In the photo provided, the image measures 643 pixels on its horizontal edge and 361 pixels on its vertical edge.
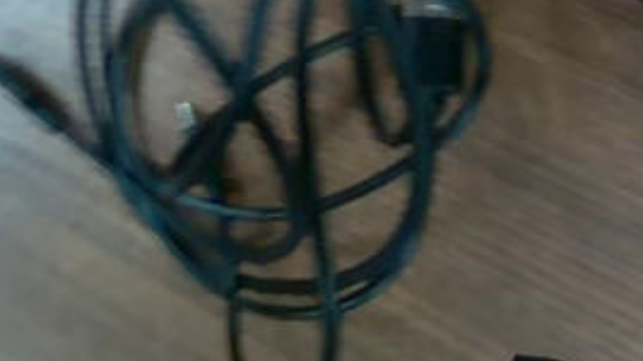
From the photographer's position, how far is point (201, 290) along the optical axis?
221 millimetres

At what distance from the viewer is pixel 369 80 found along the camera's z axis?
0.21 meters

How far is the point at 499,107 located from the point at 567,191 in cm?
2.6

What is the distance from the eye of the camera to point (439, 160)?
0.21m

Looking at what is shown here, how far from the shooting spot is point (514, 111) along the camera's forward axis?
0.21m

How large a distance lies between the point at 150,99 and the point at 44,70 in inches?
1.37

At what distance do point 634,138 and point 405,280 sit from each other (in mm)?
65

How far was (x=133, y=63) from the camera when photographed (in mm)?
219

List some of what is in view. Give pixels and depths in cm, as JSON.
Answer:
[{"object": "loose tangled coil", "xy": [297, 87], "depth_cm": 21.6}]

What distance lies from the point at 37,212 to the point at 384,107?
4.13 inches

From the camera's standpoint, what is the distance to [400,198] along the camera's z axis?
0.21 meters

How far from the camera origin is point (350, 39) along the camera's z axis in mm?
213

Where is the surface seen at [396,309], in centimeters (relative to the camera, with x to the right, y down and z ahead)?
(1.8, 3.3, 21.7)

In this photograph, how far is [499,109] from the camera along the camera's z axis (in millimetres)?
212

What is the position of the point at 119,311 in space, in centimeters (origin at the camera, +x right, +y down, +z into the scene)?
(-5.8, 3.8, 22.4)
